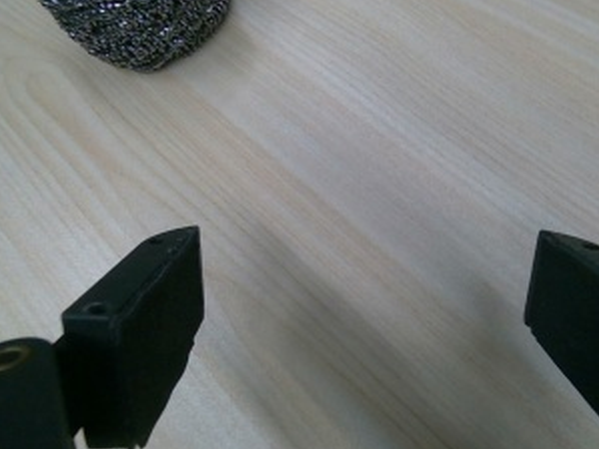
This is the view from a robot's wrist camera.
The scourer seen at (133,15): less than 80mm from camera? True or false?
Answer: false
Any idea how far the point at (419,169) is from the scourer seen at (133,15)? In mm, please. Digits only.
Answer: 97
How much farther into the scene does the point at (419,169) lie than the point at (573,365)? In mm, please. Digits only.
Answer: 51
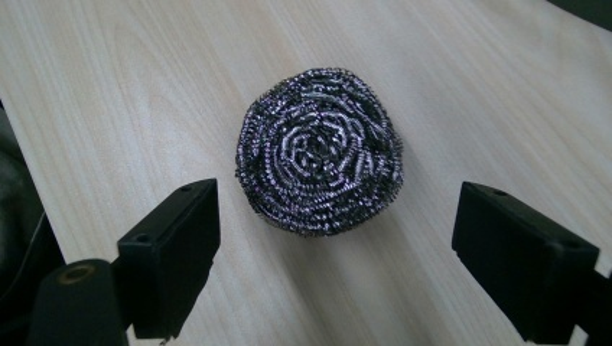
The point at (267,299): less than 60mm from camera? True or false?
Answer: false
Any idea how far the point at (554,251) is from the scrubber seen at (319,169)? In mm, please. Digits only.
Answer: 61
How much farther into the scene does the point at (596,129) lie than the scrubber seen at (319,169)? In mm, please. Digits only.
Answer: 33
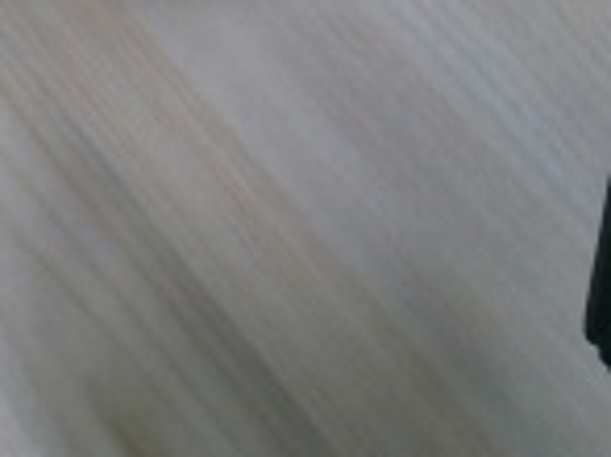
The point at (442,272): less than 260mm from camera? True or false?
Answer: true
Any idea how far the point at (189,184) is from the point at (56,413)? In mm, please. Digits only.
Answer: 38
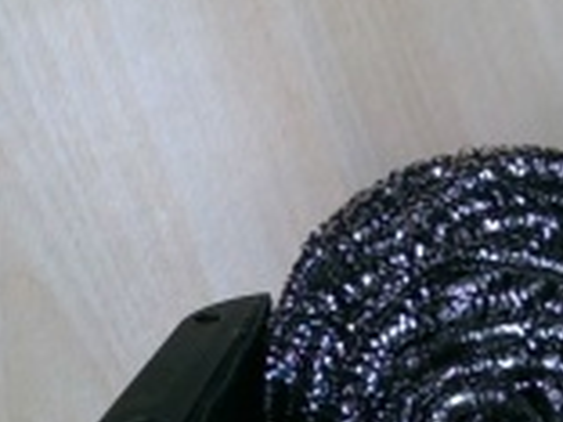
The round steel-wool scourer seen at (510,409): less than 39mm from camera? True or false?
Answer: false
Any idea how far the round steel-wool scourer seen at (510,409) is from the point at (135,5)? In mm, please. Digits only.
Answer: 127
